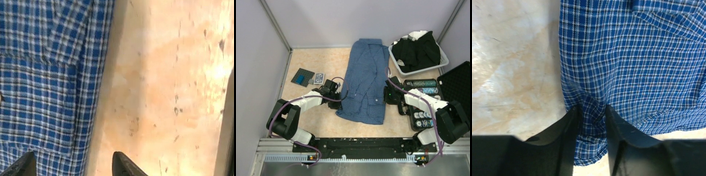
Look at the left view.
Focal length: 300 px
**Question:** If I drew a straight line from the buttoned cuff seen at (18, 97) to the spot at pixel (86, 61), how long would it be in centimetres? No need to be exact.
**Answer:** 5

**Question:** Say whether the buttoned cuff seen at (18, 97) is located less than 37 cm from the camera that shot this.
**Answer:** Yes

**Question:** What distance separates the spot at pixel (199, 146) from the camera in centimetres? No need to be exact.
**Answer:** 18

**Question:** Estimate depth: the spot at pixel (59, 90). (in centimetres) No need to be exact.
**Answer:** 16

**Question:** Distance of the spot at pixel (200, 147) from the lens in centimetres? No need to be exact.
**Answer:** 18

**Question:** How far is it from the spot at pixel (215, 12) over to the spot at pixel (199, 146) in centimetres? No need to be exact.
**Answer:** 8

